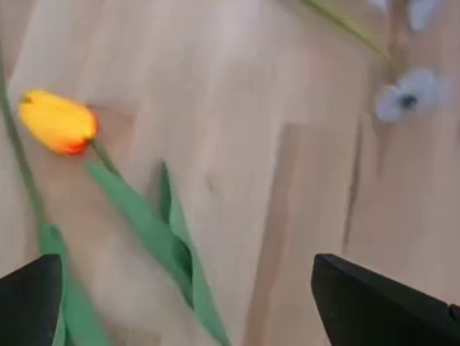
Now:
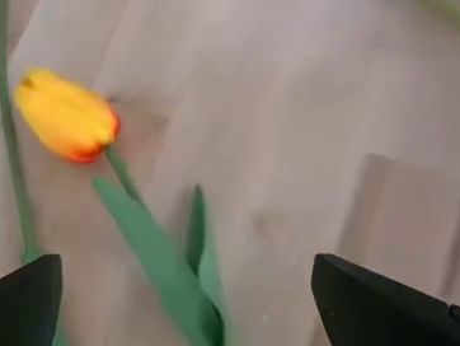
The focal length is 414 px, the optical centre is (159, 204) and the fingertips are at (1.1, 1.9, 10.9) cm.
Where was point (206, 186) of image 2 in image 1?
[168, 159]
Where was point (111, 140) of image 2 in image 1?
[94, 135]
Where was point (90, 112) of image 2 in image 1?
[76, 117]
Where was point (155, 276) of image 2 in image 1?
[137, 228]
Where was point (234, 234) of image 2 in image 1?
[193, 192]
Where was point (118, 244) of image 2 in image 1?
[107, 210]
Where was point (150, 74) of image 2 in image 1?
[117, 81]
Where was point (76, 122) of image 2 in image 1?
[66, 125]
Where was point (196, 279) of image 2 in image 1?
[168, 226]
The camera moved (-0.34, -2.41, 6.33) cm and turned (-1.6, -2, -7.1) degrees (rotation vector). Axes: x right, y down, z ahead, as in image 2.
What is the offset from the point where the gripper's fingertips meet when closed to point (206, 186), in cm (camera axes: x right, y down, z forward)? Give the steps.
In image 1: (168, 159)
Lens distortion: small
With the camera's turn undone = (168, 159) rotated by (1.6, 2, 7.1) degrees = (189, 150)
Parallax in y = 150 - 186 = -36 px
Pixels from centre = 150 - 204 = -54 px
Depth = (focal length × move down - pixels from centre × move ahead) / parallax = (414 × (-2.41) - (-54) × 6.33) / (-36) = (-997.74 - (-341.82)) / (-36) = -655.92 / (-36) = 18.2 cm
Right of the camera = (x - centre x) × depth / focal length = (206 - 159) × 18.2 / 414 = 2.1 cm
Down from the camera = (y - centre y) × depth / focal length = (186 - 204) × 18.2 / 414 = -0.8 cm
Offset = (right, down, depth) - fingertips = (2.1, -0.8, 18.2) - (1.1, 1.9, 10.9) = (1.0, -2.7, 7.3) cm
Would closing now pinch that exact spot? no
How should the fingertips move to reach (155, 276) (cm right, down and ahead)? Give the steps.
In image 1: (137, 228)
Lens distortion: small
With the camera's turn undone = (137, 228) rotated by (1.6, 2, 7.1) degrees = (149, 214)
Parallax in y = 214 - 276 = -62 px
Pixels from centre = 214 - 204 = 10 px
Depth = (focal length × move down - pixels from centre × move ahead) / parallax = (414 × (-2.41) - 10 × 6.33) / (-62) = (-997.74 - 63.3) / (-62) = -1061.04 / (-62) = 17.1 cm
Right of the camera = (x - centre x) × depth / focal length = (155 - 159) × 17.1 / 414 = -0.2 cm
Down from the camera = (y - centre y) × depth / focal length = (276 - 204) × 17.1 / 414 = 3.0 cm
Offset = (right, down, depth) - fingertips = (-0.2, 3.0, 17.1) - (1.1, 1.9, 10.9) = (-1.3, 1.1, 6.2) cm
Would closing now pinch that exact spot? no
